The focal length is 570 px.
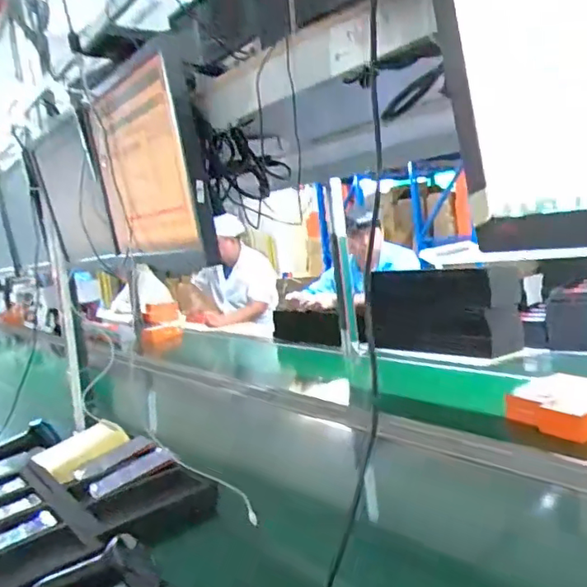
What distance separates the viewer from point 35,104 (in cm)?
124.8

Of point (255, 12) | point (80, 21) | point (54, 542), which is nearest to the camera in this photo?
point (255, 12)

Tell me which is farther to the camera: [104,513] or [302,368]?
[302,368]

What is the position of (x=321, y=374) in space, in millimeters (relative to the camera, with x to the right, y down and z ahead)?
(111, 318, 2218)

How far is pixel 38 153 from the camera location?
47.26 inches

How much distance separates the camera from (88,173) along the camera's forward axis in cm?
103.0

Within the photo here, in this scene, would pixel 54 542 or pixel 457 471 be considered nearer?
pixel 54 542

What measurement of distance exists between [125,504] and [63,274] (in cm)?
59.6

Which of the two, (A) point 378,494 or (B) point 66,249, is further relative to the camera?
(A) point 378,494

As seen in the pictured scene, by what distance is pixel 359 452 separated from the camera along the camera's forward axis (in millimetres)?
2090

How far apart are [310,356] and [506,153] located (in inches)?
71.71

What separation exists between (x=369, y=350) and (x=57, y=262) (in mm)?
1126

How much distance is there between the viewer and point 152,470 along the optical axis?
1.093m

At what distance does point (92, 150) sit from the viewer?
1.013 meters

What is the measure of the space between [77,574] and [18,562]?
27.8 cm

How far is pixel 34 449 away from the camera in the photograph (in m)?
1.329

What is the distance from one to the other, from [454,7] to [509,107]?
83mm

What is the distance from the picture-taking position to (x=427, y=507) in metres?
2.072

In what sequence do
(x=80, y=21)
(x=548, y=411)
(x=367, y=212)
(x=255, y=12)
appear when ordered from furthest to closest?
1. (x=367, y=212)
2. (x=80, y=21)
3. (x=548, y=411)
4. (x=255, y=12)

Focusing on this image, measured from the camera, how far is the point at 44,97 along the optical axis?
1254 millimetres

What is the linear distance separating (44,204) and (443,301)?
1.163 metres

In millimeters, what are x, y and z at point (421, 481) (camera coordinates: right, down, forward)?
(477, 701, 2108)

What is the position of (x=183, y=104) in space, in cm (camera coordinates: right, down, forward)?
(-14.9, -25.6, 76.5)
